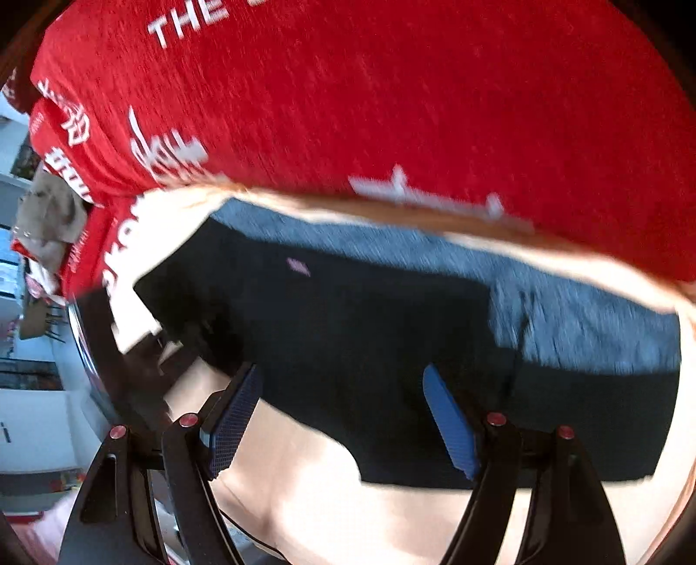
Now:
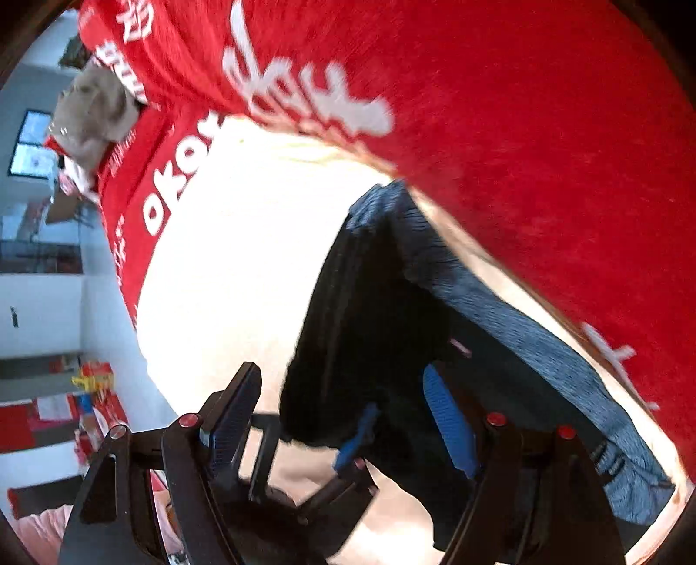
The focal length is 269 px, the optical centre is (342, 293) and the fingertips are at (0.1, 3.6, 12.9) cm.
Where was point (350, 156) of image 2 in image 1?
[219, 189]
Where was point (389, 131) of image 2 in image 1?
[206, 154]
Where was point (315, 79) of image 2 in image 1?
[171, 141]
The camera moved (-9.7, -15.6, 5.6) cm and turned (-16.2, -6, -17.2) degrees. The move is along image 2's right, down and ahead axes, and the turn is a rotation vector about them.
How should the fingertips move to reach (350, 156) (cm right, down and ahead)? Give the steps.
Match in image 1: (219, 189)
Lens distortion: too large to triangulate
Estimated depth ≈ 24.5 cm
Right of the camera ≈ 0.8 cm
Down from the camera ≈ -13.7 cm
Offset = (right, down, depth) − fingertips = (0.8, -13.7, 24.5) − (0.1, 3.6, 12.9) = (0.7, -17.3, 11.6) cm
Is that point where the fingertips would close? no
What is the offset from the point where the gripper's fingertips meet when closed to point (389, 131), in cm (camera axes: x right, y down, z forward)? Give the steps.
Match in image 1: (206, 154)
Lens distortion: too large to triangulate
Estimated depth ≈ 14.7 cm
Right of the camera ≈ 3.0 cm
Down from the camera ≈ -10.4 cm
Offset = (right, down, depth) − fingertips = (3.0, -10.4, 14.7) − (0.1, 3.6, 12.9) = (2.9, -14.0, 1.8) cm
Is that point where the fingertips would close? no
